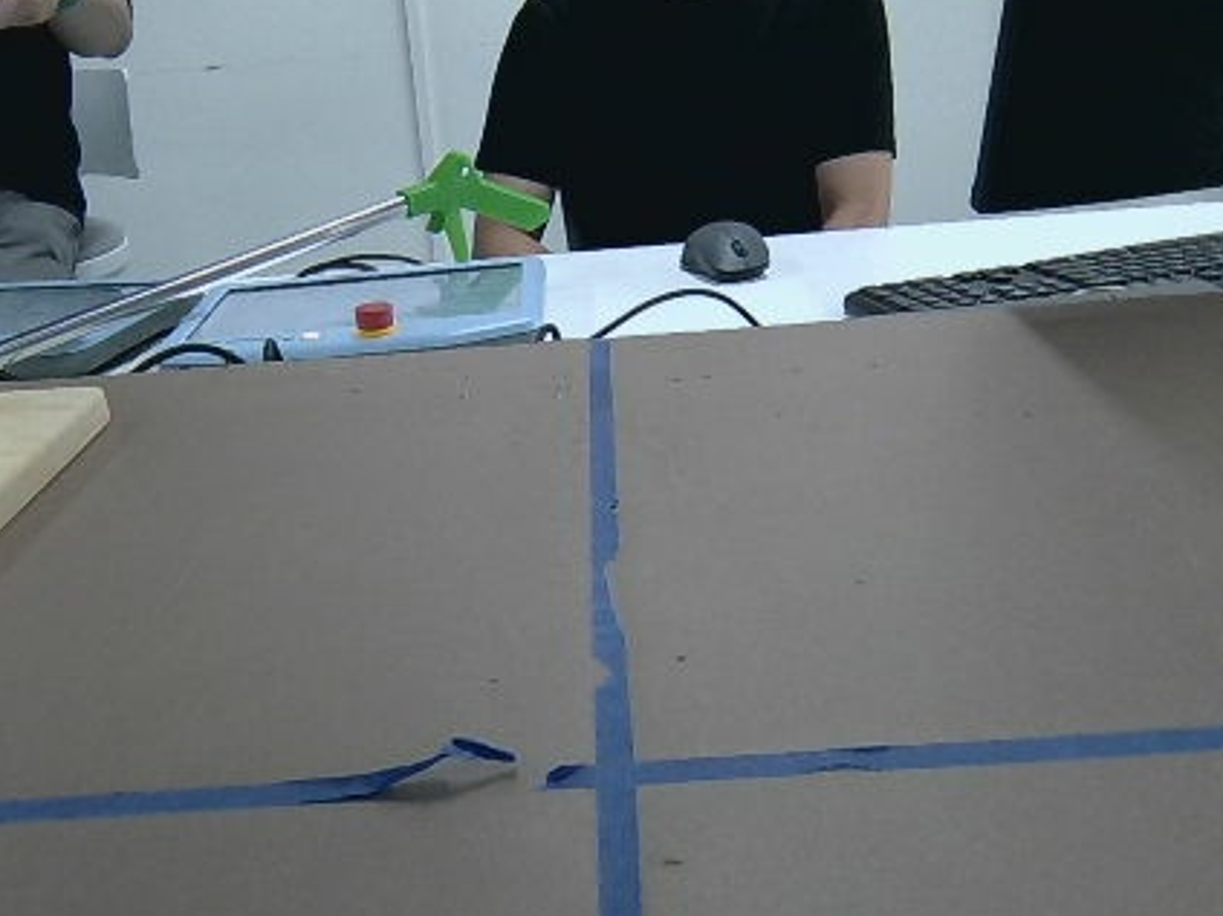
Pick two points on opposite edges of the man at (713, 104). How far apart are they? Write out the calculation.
Real span ≈ 47.8 cm
Opposite edges: (490, 104), (891, 104)
Span in the image = 891 - 490 = 401 px
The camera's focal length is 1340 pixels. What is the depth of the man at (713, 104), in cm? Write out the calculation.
Distance = focal length × real span / span in the image = 1340 × 47.8 / 401 = 159.7 cm
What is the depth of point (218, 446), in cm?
58.8
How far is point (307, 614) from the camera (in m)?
0.437
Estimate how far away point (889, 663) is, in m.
0.380
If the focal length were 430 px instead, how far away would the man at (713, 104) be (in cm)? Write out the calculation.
Distance = focal length × real span / span in the image = 430 × 47.8 / 401 = 51.3 cm
